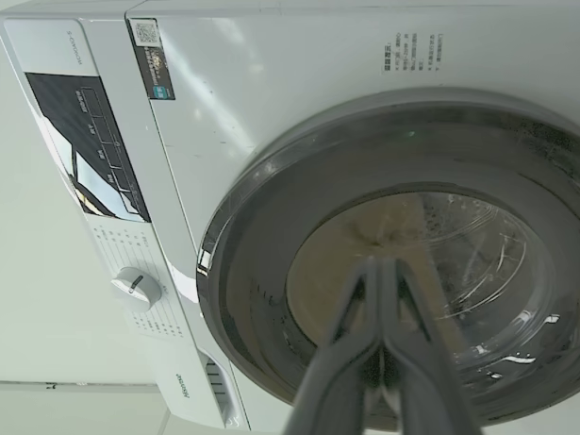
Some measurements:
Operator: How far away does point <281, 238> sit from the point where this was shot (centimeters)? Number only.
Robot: 46.6
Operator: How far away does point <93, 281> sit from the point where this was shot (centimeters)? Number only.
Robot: 139.5
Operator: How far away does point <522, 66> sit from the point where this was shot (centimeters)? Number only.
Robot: 35.8
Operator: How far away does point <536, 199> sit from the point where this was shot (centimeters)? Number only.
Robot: 39.0
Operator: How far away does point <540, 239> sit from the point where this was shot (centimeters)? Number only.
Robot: 43.0
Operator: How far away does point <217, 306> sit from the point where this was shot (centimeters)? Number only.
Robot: 51.2
